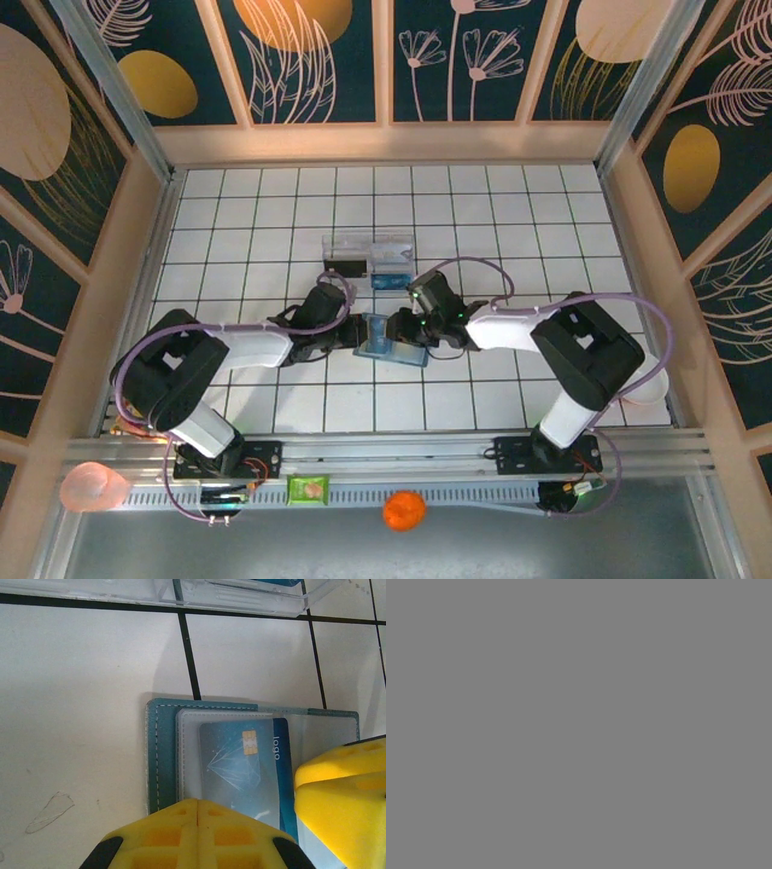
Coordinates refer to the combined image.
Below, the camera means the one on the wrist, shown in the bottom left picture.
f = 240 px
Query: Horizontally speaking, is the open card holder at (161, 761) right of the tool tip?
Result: No
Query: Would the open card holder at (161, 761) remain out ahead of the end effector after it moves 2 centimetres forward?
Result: No
